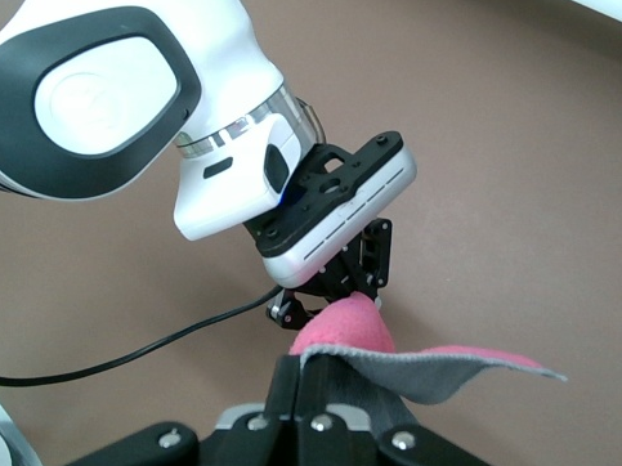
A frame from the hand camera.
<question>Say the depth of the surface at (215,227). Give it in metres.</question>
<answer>0.325 m</answer>
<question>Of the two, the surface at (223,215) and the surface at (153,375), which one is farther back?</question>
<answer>the surface at (153,375)</answer>
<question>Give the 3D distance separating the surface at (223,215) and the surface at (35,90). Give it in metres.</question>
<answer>0.125 m</answer>
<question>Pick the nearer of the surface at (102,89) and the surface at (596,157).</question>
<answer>the surface at (102,89)</answer>
